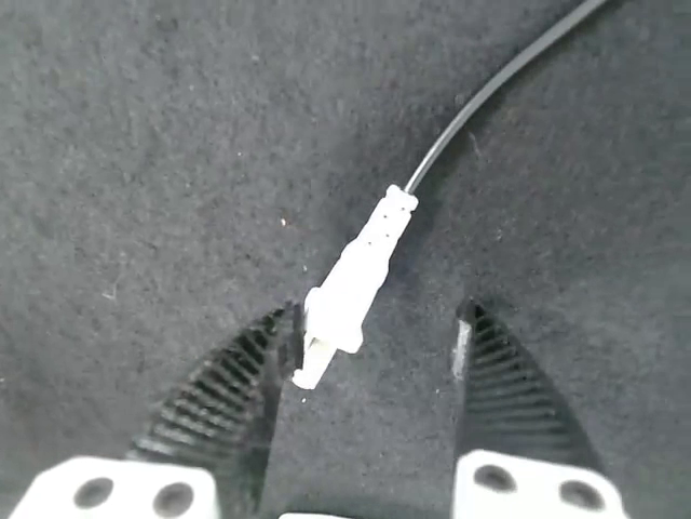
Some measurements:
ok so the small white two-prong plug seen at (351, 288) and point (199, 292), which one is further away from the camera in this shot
Point (199, 292)
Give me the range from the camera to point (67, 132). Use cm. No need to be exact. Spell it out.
Thirteen centimetres
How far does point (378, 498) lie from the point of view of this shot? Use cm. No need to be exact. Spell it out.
Fifteen centimetres
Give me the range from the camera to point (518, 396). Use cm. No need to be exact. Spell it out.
Nine centimetres
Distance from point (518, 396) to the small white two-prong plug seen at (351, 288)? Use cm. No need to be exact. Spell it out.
Four centimetres
